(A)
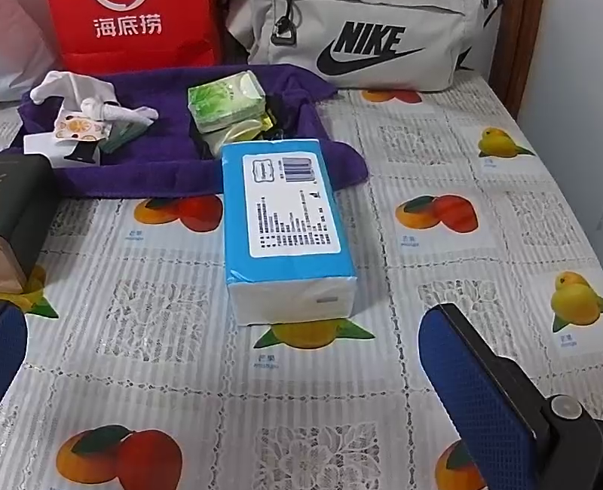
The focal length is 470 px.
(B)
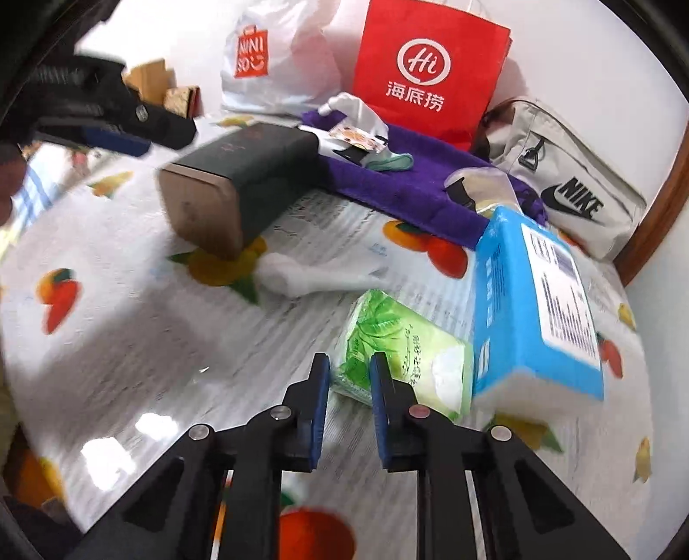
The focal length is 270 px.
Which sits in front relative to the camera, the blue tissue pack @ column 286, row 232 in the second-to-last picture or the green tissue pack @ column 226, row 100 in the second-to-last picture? the blue tissue pack
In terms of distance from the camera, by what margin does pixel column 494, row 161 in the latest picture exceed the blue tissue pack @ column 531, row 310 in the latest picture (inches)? ~10.3 inches
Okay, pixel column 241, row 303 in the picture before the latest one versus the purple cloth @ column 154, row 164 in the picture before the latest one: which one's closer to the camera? pixel column 241, row 303 in the picture before the latest one
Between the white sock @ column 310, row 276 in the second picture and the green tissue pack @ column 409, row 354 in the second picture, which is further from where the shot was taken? the white sock
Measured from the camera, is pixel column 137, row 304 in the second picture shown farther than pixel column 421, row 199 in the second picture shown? no
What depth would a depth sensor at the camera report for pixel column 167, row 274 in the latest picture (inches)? ~6.5 inches
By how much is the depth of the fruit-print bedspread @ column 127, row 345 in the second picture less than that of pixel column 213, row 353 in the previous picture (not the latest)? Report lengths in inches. 7.9 inches
